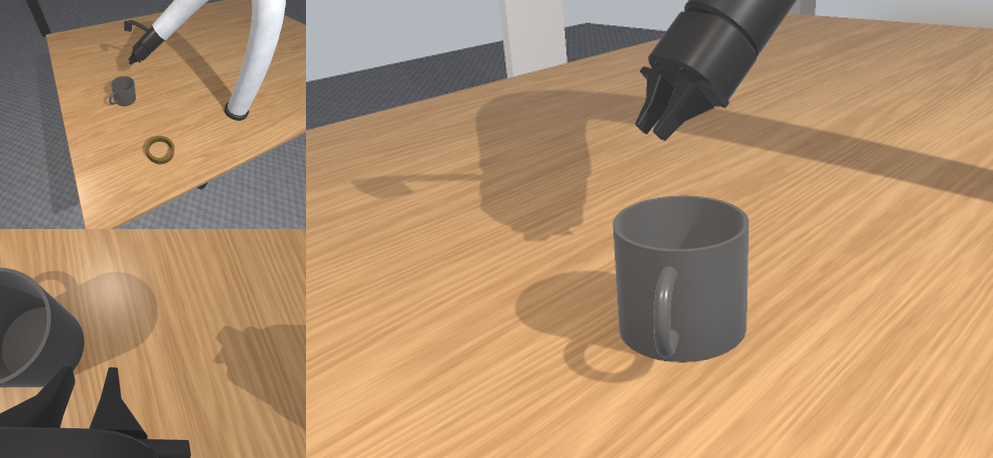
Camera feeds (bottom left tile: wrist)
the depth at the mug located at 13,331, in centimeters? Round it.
about 23 cm
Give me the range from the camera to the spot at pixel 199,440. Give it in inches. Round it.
about 9 in
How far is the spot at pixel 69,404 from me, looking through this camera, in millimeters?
about 224 mm
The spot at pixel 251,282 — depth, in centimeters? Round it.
about 25 cm
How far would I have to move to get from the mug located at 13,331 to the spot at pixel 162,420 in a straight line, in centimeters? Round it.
about 19 cm
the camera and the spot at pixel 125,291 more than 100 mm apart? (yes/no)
yes
